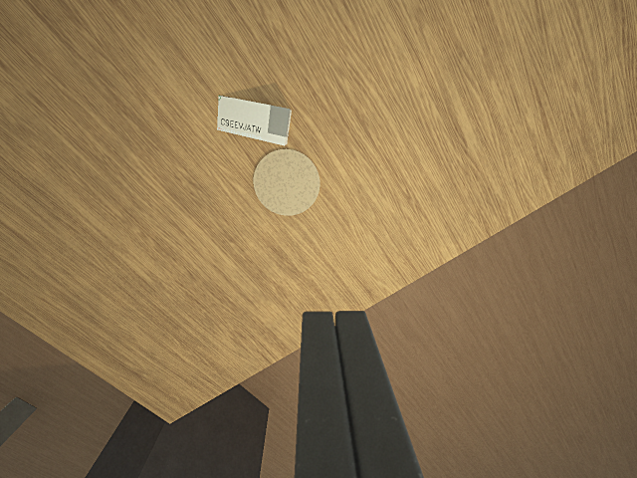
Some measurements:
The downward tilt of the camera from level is 67 degrees.
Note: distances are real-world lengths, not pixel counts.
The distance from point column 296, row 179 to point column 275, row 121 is 8.6 centimeters.
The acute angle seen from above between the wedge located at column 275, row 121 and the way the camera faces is 74 degrees.
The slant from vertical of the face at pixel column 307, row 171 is 90 degrees.
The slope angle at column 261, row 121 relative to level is 24 degrees.
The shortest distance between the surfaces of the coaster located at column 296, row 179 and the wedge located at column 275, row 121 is 0.7 centimeters.
